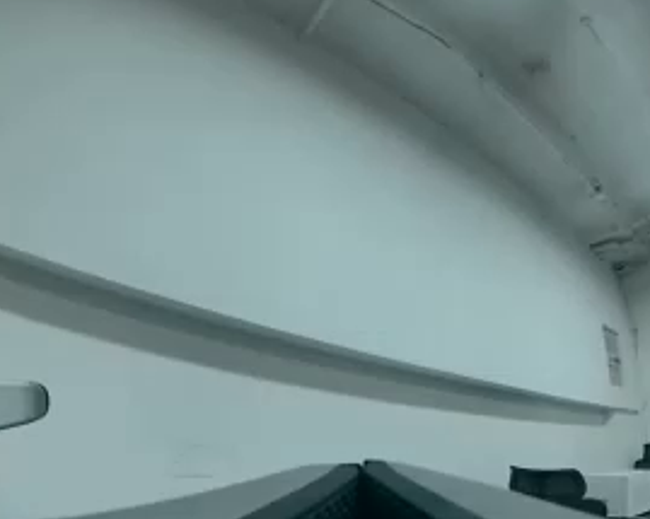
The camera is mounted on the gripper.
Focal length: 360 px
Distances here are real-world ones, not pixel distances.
The straight-line distance between pixel (61, 237) and pixel (462, 368) is 165 cm.
Pixel (462, 368) is at a depth of 157 cm.
In this photo, of pixel (61, 237) and pixel (440, 440), the one closer to the camera is pixel (61, 237).
From the viewpoint of this photo, pixel (552, 172) is 242 cm away.
In this image, the depth of pixel (648, 153) is roughly 215 cm.
Straight-line distance, pixel (440, 440) to pixel (648, 153): 268 cm.
